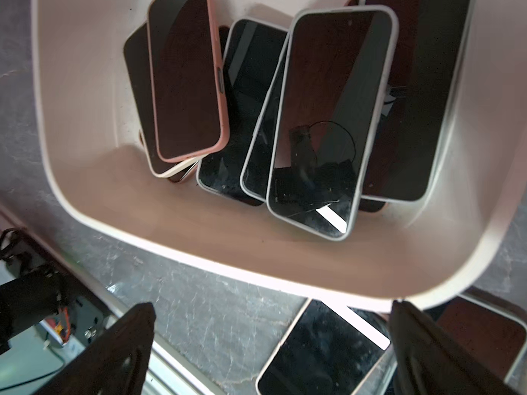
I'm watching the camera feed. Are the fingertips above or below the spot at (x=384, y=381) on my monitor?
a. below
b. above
b
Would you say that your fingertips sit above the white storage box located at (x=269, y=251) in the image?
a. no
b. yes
a
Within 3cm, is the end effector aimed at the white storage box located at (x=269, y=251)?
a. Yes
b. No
b
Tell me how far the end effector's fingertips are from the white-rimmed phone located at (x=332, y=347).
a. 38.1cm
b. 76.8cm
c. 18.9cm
c
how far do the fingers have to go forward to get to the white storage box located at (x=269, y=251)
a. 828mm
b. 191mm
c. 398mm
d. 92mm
d
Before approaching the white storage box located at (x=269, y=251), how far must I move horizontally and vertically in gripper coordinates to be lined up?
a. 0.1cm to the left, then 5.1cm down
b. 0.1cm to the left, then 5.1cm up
a
